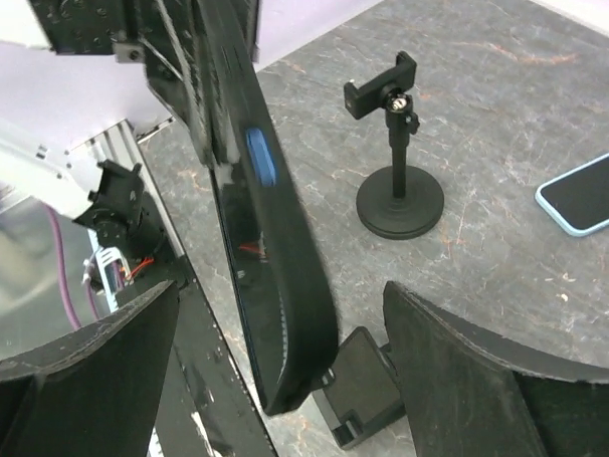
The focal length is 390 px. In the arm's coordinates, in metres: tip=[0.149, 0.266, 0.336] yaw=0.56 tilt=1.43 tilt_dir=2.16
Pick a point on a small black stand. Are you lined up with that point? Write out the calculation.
Small black stand: at (400, 199)
Where the gripper would land if lowered vertically: (347, 399)
Offset right in the image ≈ 0.086 m
Offset up in the image ≈ 0.247 m
Image right, in the arm's axes = (cos(yaw), sin(yaw)) = (cos(0.56), sin(0.56)) = (0.847, 0.531)
Image up, in the arm's axes = (-sin(yaw), cos(yaw)) = (-0.531, 0.847)
Move = offset right · image right + offset up · image up = 0.086 · (0.847, 0.531) + 0.247 · (-0.531, 0.847) = (-0.058, 0.255) m
Target = tip + move = (0.149, 0.266) + (-0.058, 0.255) = (0.091, 0.521) m
Length of the move = √((-0.058)² + 0.255²) = 0.262 m
Lined up (within 0.02 m)? 0.262 ≥ 0.02, so no
